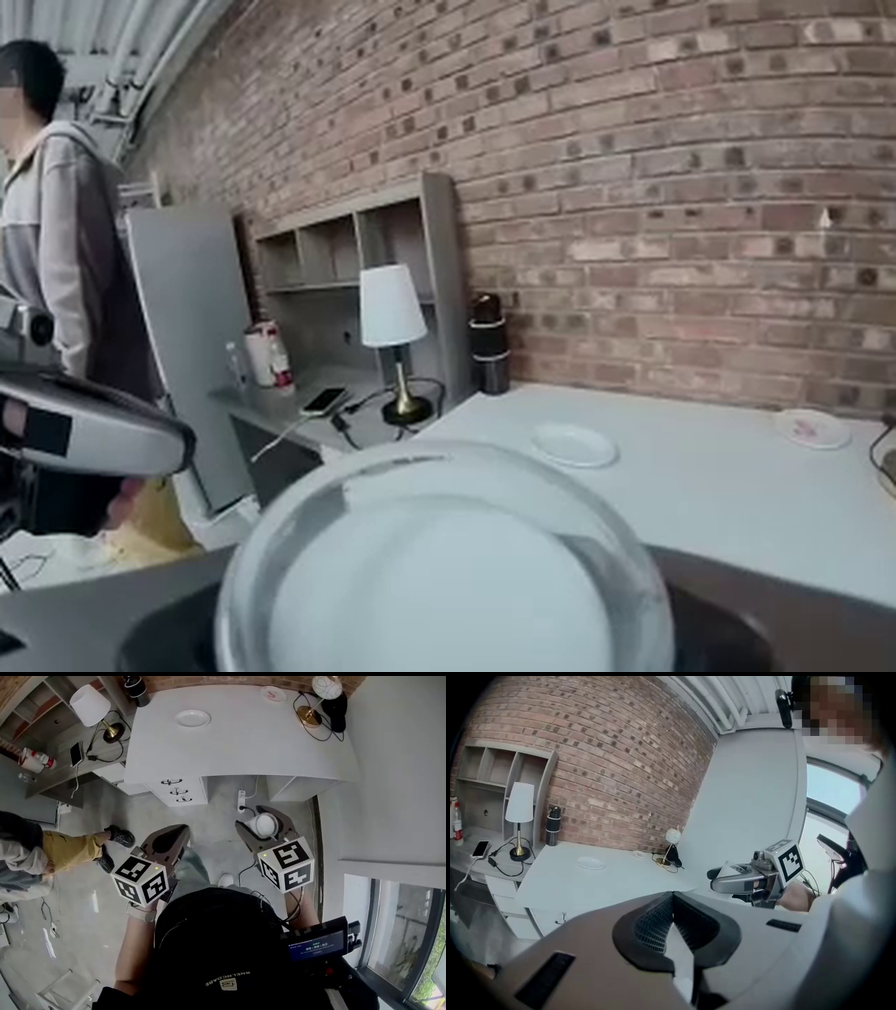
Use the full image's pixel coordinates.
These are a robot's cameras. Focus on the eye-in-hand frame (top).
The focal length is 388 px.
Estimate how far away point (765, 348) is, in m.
0.666
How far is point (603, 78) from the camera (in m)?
0.713
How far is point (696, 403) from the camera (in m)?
0.787
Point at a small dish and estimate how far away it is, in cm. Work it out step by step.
Position in the image: (575, 446)
Endpoints: (531, 445), (614, 445)
Span in the image = 614 - 531 = 83 px
Real span ≈ 15.7 cm
Distance from the camera = focal length × real span / span in the image = 388 × 15.7 / 83 = 73.4 cm
